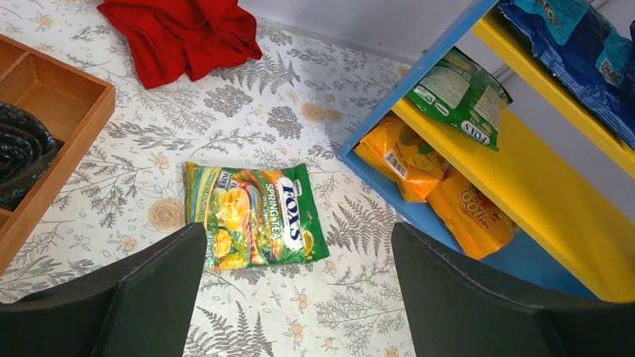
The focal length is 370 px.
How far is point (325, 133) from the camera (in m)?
0.587
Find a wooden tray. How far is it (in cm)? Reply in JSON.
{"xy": [53, 82], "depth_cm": 41.5}
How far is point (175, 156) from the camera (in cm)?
45.4
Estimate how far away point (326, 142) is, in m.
0.578
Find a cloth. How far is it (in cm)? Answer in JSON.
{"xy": [0, 145], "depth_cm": 33.9}
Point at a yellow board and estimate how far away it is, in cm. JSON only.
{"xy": [525, 178], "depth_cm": 51.2}
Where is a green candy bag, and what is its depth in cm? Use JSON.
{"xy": [252, 207], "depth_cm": 43.7}
